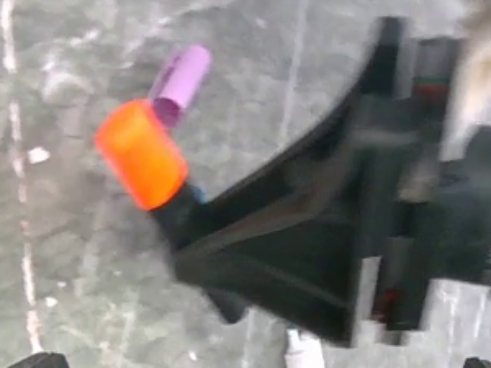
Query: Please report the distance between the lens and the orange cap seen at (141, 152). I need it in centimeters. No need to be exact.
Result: 26 centimeters
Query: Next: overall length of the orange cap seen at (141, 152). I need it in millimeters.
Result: 37 millimeters
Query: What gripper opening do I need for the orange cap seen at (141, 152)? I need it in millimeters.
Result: 23 millimeters
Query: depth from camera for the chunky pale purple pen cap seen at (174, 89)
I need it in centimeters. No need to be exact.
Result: 32 centimeters
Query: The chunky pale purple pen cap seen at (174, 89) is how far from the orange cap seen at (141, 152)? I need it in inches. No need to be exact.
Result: 3 inches
